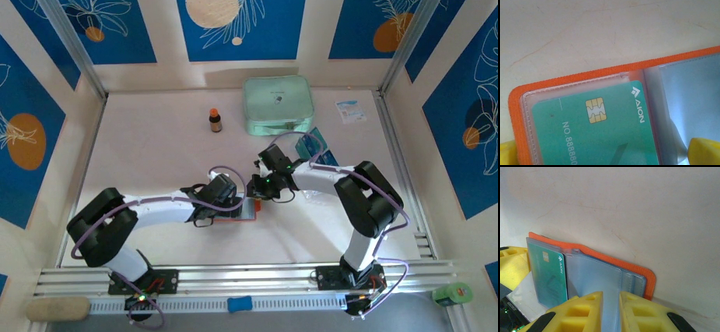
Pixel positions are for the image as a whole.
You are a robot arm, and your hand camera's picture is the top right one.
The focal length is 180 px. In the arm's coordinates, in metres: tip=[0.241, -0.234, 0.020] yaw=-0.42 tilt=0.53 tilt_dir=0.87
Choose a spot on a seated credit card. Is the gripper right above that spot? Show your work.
Seated credit card: pixel (596, 145)
Spot straight below the gripper: (607, 147)
Offset right in the image ≈ -0.007 m
Offset up in the image ≈ 0.005 m
Image right, in the arm's axes = (cos(yaw), sin(yaw)) = (cos(-0.42), sin(-0.42)) = (0.913, -0.408)
Image up, in the arm's axes = (-sin(yaw), cos(yaw)) = (0.408, 0.913)
Move = offset right * image right + offset up * image up = -0.007 * (0.913, -0.408) + 0.005 * (0.408, 0.913) = (-0.004, 0.007) m
Target = tip + move = (0.241, -0.234) + (-0.004, 0.007) = (0.237, -0.227) m
Length of the move = sqrt((-0.004)^2 + 0.007^2) = 0.008 m
Lined up (within 0.02 m)? 0.008 < 0.02, so yes
